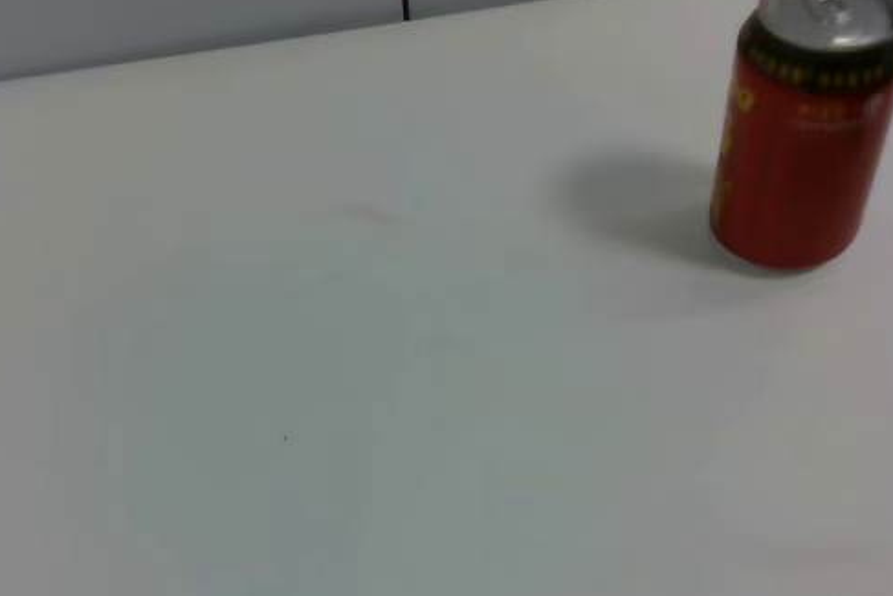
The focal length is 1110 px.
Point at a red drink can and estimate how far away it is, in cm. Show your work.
Position in the image: (807, 123)
Endpoints: (727, 106), (886, 133)
Span in pixels = sqrt((886 - 727)^2 + (133 - 106)^2) = 161 px
Actual span: about 5.8 cm
Distance = focal length * actual span / span in pixels = 1110 * 5.8 / 161 = 40.0 cm
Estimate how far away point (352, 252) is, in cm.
49.6
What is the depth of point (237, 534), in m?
0.41
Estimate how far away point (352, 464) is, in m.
0.43
